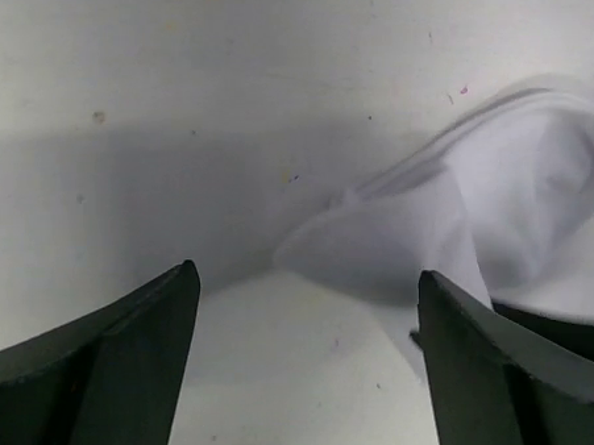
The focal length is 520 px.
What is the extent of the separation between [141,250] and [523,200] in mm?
157

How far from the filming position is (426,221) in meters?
0.17

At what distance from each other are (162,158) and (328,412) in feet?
0.43

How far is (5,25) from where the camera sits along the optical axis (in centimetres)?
12.0

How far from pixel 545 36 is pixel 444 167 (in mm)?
66

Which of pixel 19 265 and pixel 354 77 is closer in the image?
pixel 19 265

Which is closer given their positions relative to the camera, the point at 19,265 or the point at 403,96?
the point at 19,265

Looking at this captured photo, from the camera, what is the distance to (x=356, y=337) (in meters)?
0.21

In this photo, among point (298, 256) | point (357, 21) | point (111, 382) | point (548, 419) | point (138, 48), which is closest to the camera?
point (548, 419)

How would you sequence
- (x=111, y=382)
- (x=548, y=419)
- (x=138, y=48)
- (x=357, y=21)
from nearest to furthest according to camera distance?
(x=548, y=419) → (x=111, y=382) → (x=138, y=48) → (x=357, y=21)

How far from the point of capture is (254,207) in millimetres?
166

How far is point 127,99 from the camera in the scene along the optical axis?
0.14 meters

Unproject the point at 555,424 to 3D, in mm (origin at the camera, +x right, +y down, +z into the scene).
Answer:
(31, 24, 59)

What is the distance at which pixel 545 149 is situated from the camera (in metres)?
0.21

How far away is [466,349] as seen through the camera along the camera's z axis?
0.320ft

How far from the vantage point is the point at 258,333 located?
0.611 feet

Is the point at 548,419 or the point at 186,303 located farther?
the point at 186,303

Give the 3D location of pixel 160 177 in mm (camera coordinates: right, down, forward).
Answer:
(-39, -13, 149)

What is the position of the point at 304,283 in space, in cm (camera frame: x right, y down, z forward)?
(0.3, 2.2, 18.6)

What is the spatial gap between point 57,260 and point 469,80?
147mm

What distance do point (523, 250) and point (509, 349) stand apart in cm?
15.2

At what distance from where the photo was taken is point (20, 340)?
0.15 metres

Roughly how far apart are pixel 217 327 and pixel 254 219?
40mm
